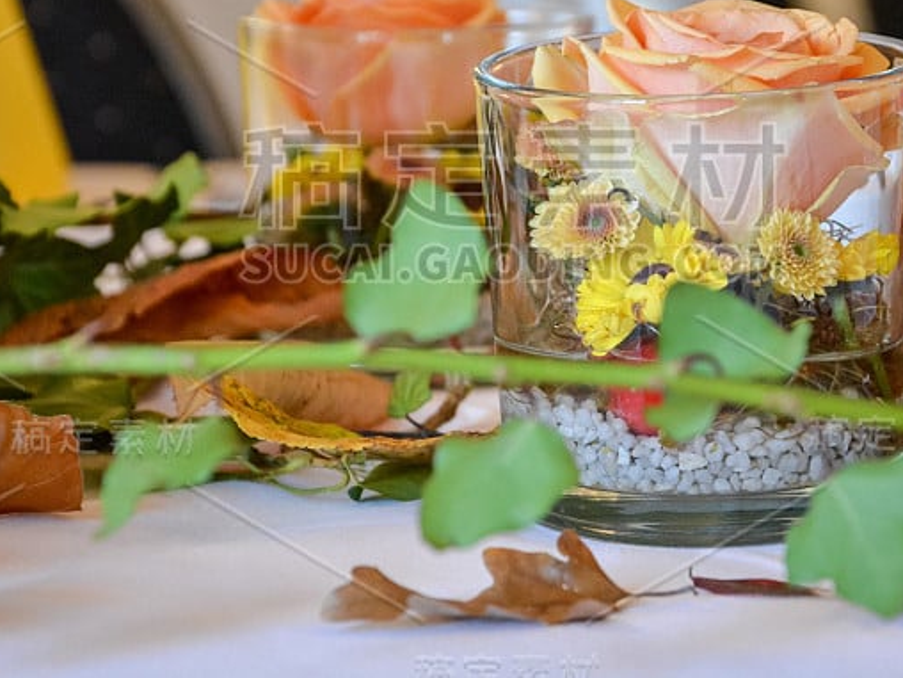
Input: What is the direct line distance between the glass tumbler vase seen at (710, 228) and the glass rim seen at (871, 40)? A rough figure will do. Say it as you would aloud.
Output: Seven centimetres
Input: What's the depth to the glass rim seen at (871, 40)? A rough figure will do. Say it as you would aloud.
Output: Forty-eight centimetres
